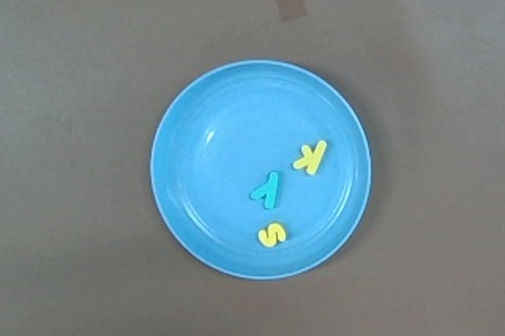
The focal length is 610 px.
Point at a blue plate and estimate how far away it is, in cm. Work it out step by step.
Position in the image: (240, 123)
Endpoints: (150, 169), (370, 169)
Size in the image = 370 − 150 = 220 px
Real size ≈ 19.7 cm
Distance from the camera = focal length × real size / size in the image = 610 × 19.7 / 220 = 54.6 cm
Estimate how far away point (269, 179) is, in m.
0.567
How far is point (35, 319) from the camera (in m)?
0.594
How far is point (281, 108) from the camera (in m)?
0.560
